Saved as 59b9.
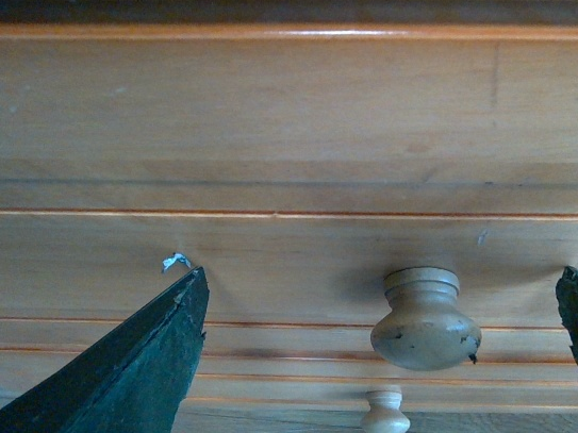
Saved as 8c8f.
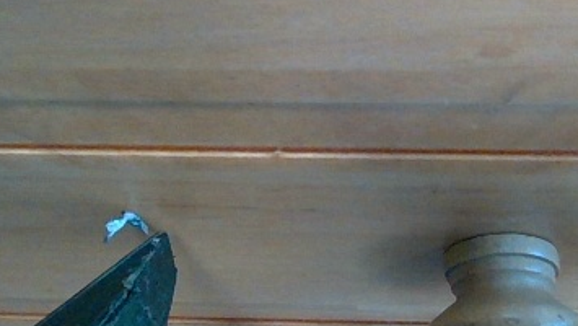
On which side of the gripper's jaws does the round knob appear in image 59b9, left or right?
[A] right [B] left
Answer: [A]
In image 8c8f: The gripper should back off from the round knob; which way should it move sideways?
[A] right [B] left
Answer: [B]
